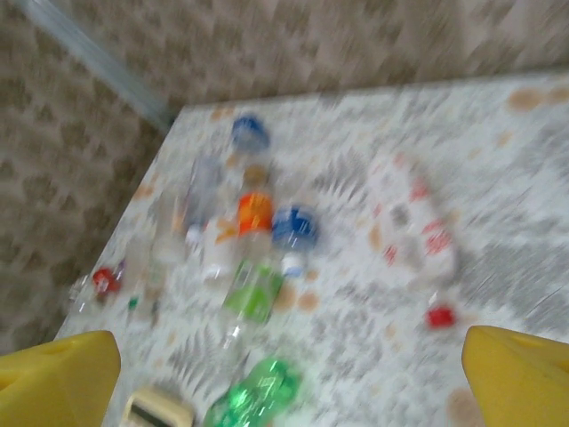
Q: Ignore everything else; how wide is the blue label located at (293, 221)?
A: around 6.1 cm
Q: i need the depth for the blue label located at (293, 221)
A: around 49.2 cm
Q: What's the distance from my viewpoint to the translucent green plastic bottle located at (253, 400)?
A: around 40.2 cm
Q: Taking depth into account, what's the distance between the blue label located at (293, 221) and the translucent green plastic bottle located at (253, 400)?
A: around 23.0 cm
